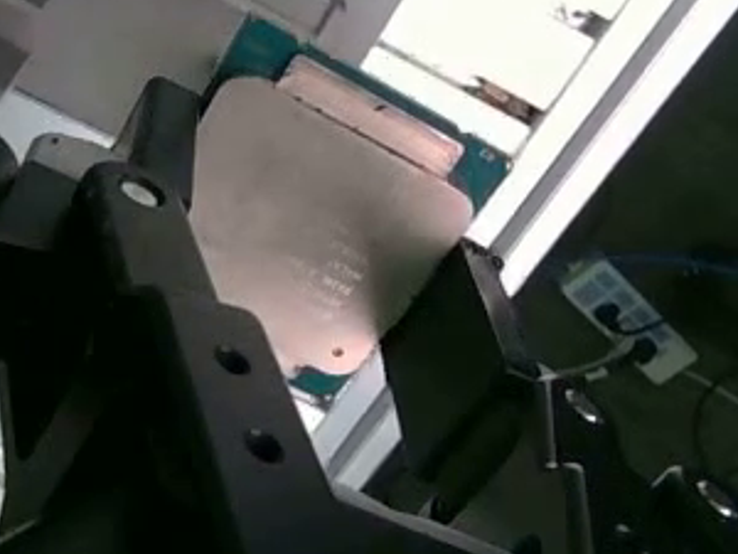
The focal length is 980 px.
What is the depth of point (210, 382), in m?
0.082
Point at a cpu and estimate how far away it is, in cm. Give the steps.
Pixel: (325, 244)
Edge pixels: (200, 125), (416, 292)
Span in pixels = sqrt((416 - 200)^2 + (292 - 125)^2) = 273 px
True span ≈ 4.3 cm
Distance from the camera = focal length * true span / span in pixels = 980 * 4.3 / 273 = 15.4 cm
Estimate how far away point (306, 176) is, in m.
0.142
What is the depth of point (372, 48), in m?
0.354
